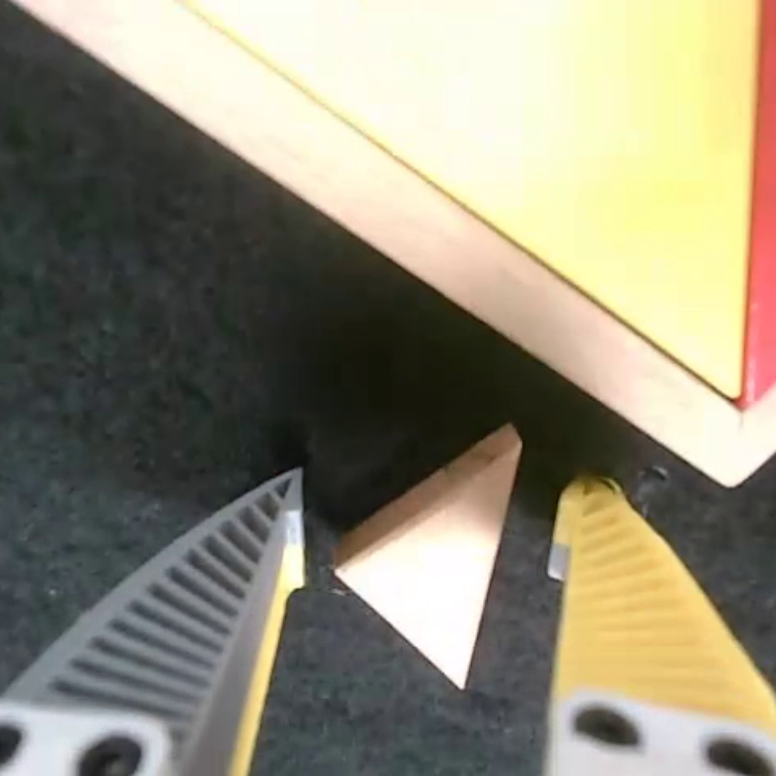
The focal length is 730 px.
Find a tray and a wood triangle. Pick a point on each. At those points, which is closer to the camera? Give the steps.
Tray: pixel (497, 269), depth: about 9.4 cm
Wood triangle: pixel (432, 558), depth: about 11.8 cm
Depths: 9.4 < 11.8
Answer: tray
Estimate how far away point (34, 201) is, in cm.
9.6
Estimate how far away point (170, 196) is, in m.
0.096
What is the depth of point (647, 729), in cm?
7.1
